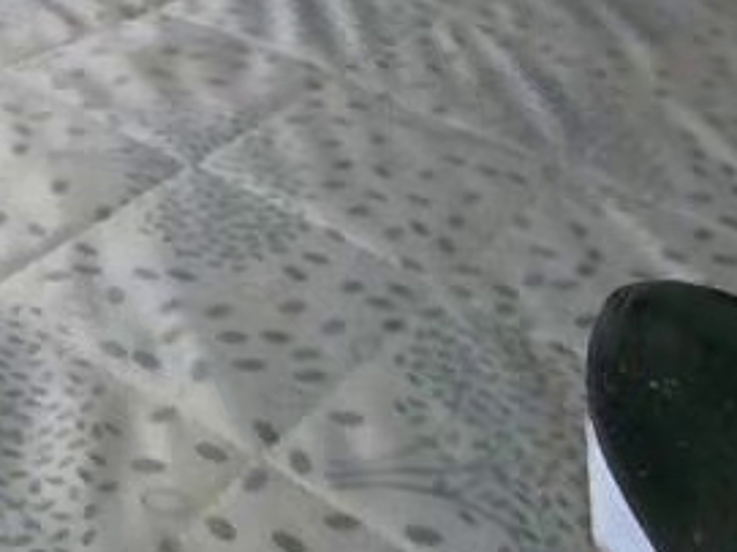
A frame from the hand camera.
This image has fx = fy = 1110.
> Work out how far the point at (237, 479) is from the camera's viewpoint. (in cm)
Its depth is about 27.3 centimeters.
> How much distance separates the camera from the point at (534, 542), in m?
0.277 meters from the camera.
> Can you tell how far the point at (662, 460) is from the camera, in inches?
3.8 inches.
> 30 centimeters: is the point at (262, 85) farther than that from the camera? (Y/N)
Y
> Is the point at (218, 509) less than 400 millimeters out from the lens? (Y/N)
Y
